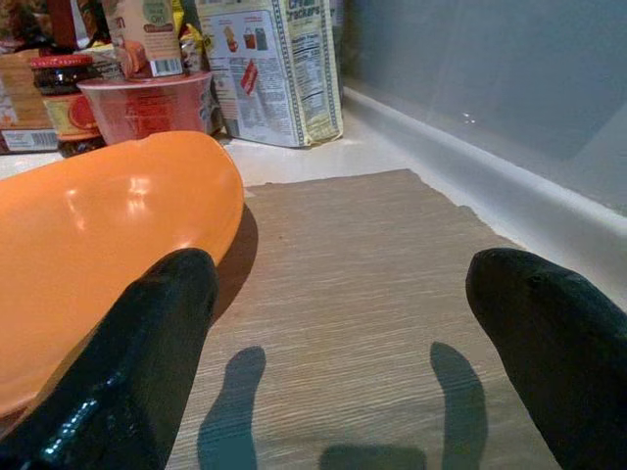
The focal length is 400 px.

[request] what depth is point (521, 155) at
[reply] The photo places point (521, 155) at a depth of 25.1 centimetres.
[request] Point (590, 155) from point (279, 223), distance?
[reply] Between point (590, 155) and point (279, 223), the distance is 18.4 centimetres.
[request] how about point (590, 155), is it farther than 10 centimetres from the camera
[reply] Yep
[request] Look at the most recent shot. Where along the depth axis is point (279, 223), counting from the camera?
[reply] In camera coordinates, point (279, 223) has a depth of 27.3 centimetres.
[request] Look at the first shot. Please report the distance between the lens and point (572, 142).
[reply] From the lens, point (572, 142) is about 21.2 centimetres away.
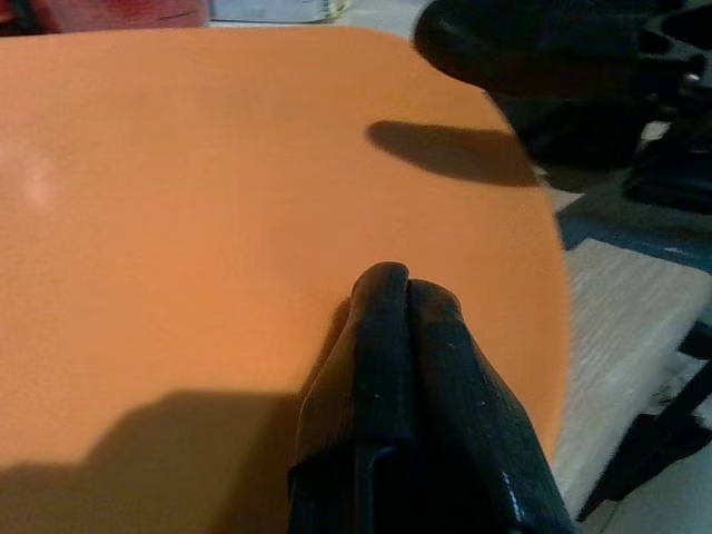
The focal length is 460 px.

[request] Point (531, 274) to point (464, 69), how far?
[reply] Point (531, 274) and point (464, 69) are 6.0 centimetres apart.
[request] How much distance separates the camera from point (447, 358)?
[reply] Along the camera's viewing axis, point (447, 358) is 6.6 centimetres out.
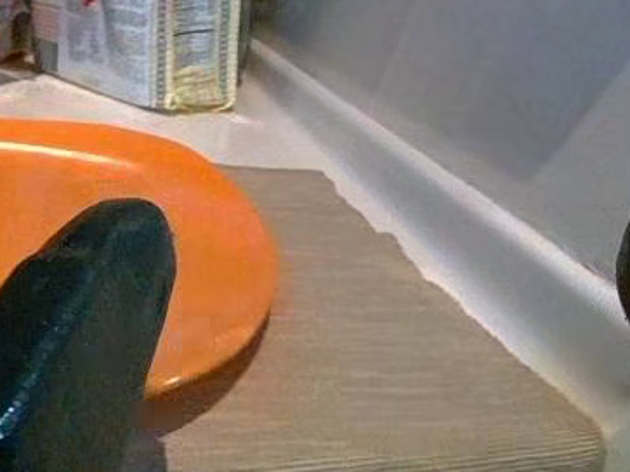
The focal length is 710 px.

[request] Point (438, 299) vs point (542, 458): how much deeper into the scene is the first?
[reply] Relative to point (542, 458), point (438, 299) is further back by 7.0 centimetres.
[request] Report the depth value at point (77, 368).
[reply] From the look of it, point (77, 368) is 7.0 centimetres from the camera.
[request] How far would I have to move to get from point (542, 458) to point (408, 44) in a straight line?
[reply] The distance from point (542, 458) to point (408, 44) is 23.6 centimetres.
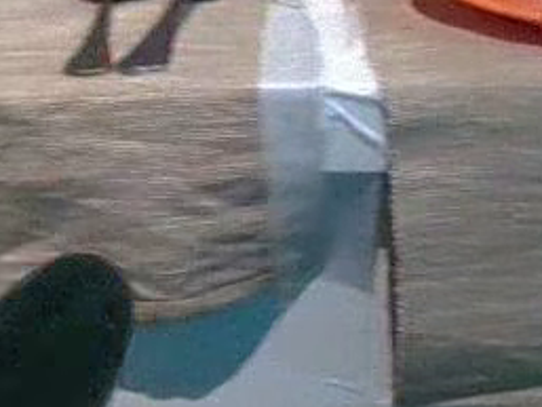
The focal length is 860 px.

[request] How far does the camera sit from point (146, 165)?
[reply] Along the camera's viewing axis, point (146, 165) is 32.7 centimetres out.
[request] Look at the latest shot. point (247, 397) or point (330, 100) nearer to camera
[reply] Checking point (247, 397) against point (330, 100), the one with less depth is point (330, 100).
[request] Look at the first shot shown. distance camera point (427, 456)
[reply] Point (427, 456) is at a depth of 13.3 centimetres.
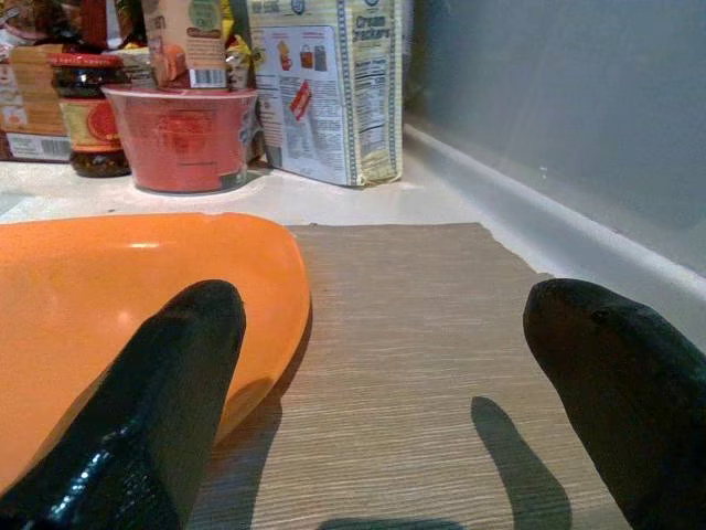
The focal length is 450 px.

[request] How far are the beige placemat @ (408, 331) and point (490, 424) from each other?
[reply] Straight-line distance, the beige placemat @ (408, 331) to point (490, 424): 5.9 centimetres.
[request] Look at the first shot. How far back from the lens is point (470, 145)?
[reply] Point (470, 145) appears at a camera distance of 30.4 centimetres.
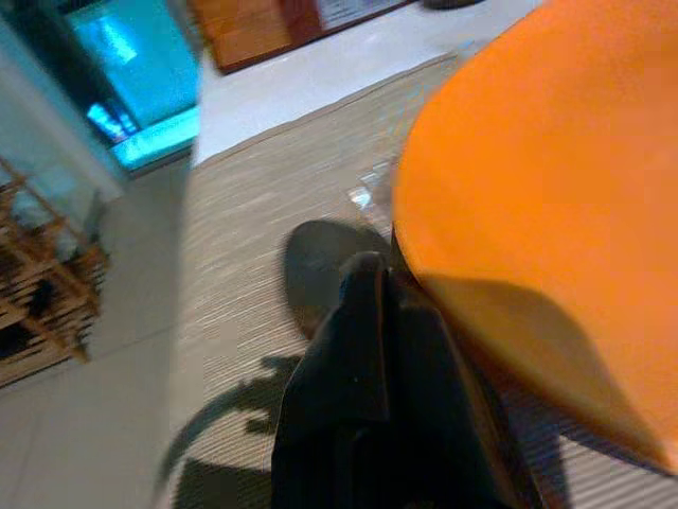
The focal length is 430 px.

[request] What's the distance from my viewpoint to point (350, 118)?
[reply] The photo places point (350, 118) at a depth of 22.8 centimetres.
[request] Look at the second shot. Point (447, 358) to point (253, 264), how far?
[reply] Straight-line distance, point (447, 358) to point (253, 264): 6.5 centimetres.
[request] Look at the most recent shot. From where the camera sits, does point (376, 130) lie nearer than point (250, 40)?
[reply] Yep
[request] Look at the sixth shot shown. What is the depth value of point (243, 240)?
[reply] Point (243, 240) has a depth from the camera of 18.2 centimetres.
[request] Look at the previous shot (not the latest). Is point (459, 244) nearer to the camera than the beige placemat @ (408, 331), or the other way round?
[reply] In the comparison between the beige placemat @ (408, 331) and point (459, 244), the closer to the camera is the beige placemat @ (408, 331).
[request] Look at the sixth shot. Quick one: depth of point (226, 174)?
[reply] The photo places point (226, 174) at a depth of 22.8 centimetres.
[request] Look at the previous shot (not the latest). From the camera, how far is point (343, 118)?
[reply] The depth at point (343, 118) is 39.7 centimetres.
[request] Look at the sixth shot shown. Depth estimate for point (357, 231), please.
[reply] Point (357, 231) lies at roughly 15.8 centimetres from the camera.
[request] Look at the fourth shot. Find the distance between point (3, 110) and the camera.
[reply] The distance from the camera to point (3, 110) is 32.6 centimetres.
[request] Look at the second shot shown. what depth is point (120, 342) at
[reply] The range from the camera to point (120, 342) is 9.8 centimetres.
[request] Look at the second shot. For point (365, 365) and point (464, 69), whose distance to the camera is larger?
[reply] Given point (365, 365) and point (464, 69), the farther one from the lens is point (464, 69).
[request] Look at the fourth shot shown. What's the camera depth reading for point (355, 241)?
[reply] The camera's distance to point (355, 241) comes out to 35.9 centimetres.
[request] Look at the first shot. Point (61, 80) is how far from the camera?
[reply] The estimated depth of point (61, 80) from the camera is 40.8 centimetres.
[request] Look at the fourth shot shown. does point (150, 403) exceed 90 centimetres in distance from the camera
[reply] Nope
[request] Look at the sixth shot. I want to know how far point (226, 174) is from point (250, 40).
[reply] The distance of point (226, 174) from point (250, 40) is about 17.2 centimetres.
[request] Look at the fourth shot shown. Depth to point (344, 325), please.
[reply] Along the camera's viewing axis, point (344, 325) is 38.2 centimetres out.
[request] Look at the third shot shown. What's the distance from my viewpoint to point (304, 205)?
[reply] Seen from the camera, point (304, 205) lies at a depth of 34.1 centimetres.
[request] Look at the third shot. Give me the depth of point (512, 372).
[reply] The depth of point (512, 372) is 23.0 centimetres.
